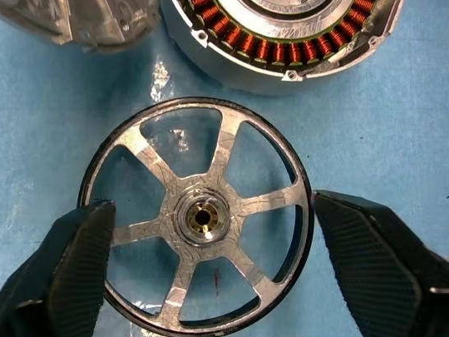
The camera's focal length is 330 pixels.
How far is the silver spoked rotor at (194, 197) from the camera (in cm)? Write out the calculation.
True size ~ 8.1 cm
Opposite edges: (166, 102), (234, 331)
Size in the image = sqrt((234 - 166)**2 + (331 - 102)**2) = 239 px
Depth = focal length * true size / size in the image = 330 * 8.1 / 239 = 11.2 cm
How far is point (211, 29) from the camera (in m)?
0.115
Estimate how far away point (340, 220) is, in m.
0.087
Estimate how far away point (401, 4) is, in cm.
11.2
